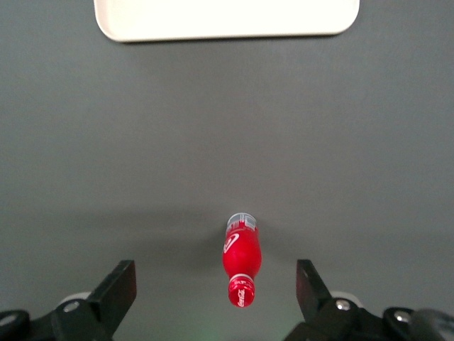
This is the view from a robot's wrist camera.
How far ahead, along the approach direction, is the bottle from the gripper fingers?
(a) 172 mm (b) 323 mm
a
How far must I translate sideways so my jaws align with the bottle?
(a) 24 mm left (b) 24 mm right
b
